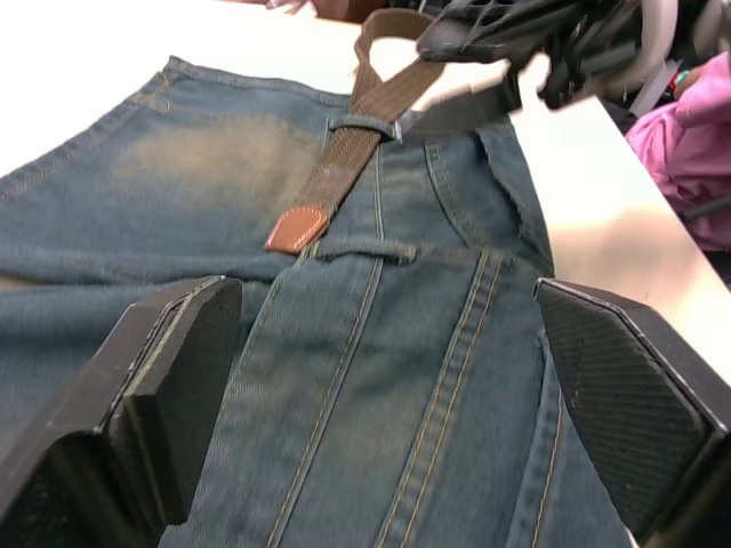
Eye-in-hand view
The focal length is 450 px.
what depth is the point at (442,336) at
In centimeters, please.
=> 24.1 cm from the camera.
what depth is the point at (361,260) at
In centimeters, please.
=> 25.5 cm from the camera.
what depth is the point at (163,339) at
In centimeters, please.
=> 6.7 cm from the camera.
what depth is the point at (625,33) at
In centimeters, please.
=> 18.1 cm from the camera.
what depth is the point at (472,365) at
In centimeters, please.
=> 22.8 cm from the camera.
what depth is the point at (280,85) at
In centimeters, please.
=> 42.4 cm from the camera.
